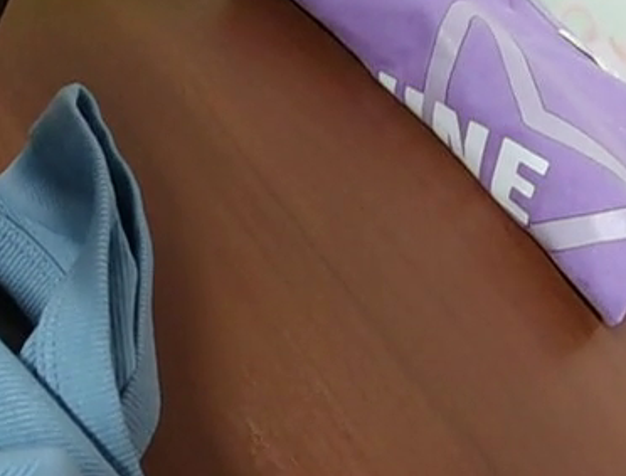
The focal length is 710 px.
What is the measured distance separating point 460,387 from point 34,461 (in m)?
0.160

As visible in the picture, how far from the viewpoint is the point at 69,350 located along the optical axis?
171 mm

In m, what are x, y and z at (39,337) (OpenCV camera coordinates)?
(-0.070, 0.025, 0.172)

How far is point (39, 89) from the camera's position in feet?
0.855

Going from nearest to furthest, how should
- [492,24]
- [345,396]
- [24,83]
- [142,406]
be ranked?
[142,406], [345,396], [24,83], [492,24]

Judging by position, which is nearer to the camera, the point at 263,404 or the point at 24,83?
the point at 263,404

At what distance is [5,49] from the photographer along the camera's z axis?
0.268 m

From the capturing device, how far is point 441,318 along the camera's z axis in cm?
26.1

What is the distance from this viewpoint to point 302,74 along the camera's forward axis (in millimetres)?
313

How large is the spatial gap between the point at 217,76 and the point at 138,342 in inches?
5.54

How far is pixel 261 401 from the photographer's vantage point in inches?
8.58

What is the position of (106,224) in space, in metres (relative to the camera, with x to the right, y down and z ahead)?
(-0.058, -0.004, 0.195)

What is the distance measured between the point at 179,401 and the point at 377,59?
190 millimetres

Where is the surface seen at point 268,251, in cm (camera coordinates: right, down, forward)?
(-1.6, 0.5, 25.1)

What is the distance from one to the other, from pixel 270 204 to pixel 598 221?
136mm

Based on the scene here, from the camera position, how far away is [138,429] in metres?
0.191

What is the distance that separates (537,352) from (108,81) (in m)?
0.202

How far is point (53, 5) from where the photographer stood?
0.293m

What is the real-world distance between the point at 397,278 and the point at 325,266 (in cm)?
2.9

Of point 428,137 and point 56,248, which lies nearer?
point 56,248

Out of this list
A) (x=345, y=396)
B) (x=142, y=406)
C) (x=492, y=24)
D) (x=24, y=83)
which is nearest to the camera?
(x=142, y=406)

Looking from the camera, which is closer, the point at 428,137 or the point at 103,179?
the point at 103,179

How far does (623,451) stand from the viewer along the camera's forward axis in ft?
0.849
